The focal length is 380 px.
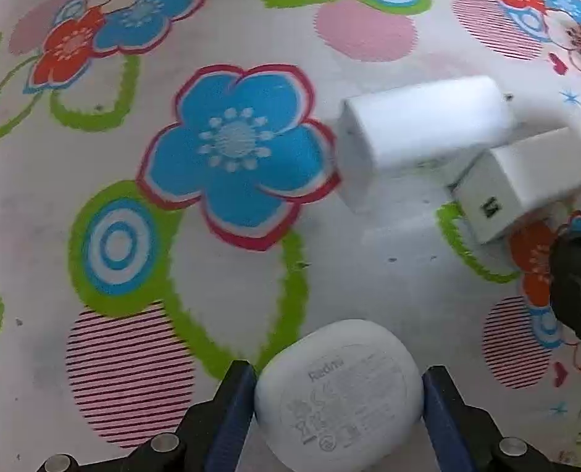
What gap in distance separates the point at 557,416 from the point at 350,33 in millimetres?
209

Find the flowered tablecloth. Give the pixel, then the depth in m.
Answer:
(233, 163), 0.156 m

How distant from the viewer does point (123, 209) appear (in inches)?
5.99

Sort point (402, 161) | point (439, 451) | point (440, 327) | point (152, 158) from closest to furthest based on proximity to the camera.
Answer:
1. point (439, 451)
2. point (402, 161)
3. point (440, 327)
4. point (152, 158)

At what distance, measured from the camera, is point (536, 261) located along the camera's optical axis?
0.137 m

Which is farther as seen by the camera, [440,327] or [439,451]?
[440,327]

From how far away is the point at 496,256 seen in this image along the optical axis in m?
0.138

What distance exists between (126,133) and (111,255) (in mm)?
59

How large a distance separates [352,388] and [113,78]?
0.621 ft

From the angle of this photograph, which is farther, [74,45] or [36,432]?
[74,45]

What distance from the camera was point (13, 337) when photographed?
0.137 metres

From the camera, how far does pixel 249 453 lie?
12.0 centimetres

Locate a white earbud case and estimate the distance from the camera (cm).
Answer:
[339,399], 9.9 cm

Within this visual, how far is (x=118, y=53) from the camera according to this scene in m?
0.184

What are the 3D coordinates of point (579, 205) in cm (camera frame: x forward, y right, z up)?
(14.5, 13.8, 1.9)

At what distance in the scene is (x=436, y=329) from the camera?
0.131m

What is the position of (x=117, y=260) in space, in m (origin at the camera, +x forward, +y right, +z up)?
(0.145, -0.072, -0.009)

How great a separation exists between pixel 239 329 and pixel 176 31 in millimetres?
165

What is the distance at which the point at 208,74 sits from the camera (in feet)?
0.567
